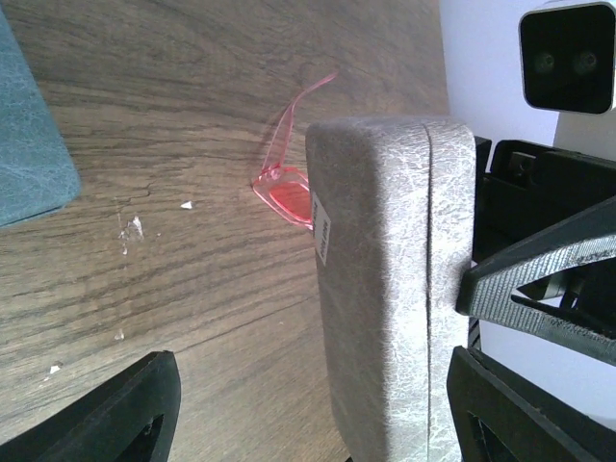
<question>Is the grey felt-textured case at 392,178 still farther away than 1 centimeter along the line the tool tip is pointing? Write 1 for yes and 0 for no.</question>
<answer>1</answer>
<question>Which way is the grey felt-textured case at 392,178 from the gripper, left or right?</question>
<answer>Right.</answer>
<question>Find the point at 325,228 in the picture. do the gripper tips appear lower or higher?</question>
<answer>Lower.</answer>
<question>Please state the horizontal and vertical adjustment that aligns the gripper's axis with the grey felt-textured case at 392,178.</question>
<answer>21 mm to the right; 42 mm up.</answer>
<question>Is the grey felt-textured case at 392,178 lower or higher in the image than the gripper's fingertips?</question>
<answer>Higher.</answer>
